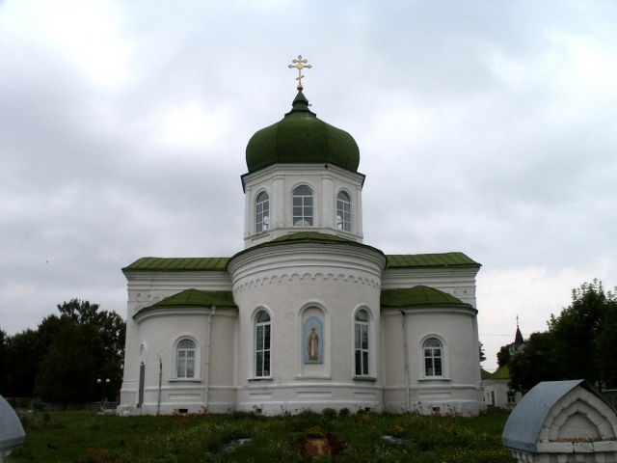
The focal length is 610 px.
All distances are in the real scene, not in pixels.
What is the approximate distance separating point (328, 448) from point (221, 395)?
9503 mm

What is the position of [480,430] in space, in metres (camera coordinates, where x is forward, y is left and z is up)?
(15.15, -4.27, -4.93)

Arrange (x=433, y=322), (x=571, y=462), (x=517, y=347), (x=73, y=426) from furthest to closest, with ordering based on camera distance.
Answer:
(x=517, y=347) → (x=433, y=322) → (x=73, y=426) → (x=571, y=462)

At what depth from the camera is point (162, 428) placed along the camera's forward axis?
54.1 ft

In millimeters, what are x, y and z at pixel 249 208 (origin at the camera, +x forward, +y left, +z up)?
(23969, 2325, 889)

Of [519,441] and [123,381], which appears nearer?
[519,441]

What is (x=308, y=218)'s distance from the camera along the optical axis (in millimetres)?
22938

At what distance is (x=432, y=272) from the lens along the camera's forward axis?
25531mm

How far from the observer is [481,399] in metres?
23.2

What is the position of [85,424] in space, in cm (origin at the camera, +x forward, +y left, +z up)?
(1827, 667, -578)

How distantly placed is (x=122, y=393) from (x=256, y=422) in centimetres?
981

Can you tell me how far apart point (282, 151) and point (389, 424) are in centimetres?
1151

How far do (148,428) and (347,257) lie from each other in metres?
8.10

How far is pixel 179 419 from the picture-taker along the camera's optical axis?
18109 mm

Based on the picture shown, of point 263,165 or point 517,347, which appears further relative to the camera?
point 517,347

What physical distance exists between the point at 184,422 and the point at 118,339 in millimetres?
41439

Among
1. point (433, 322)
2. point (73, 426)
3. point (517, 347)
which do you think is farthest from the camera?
point (517, 347)

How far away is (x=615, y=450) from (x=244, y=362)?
17059 mm

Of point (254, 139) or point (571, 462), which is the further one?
point (254, 139)

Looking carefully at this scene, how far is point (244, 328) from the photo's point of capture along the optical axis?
21094 mm

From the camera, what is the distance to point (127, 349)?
971 inches

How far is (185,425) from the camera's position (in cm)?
1659

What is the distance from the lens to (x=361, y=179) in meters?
24.3
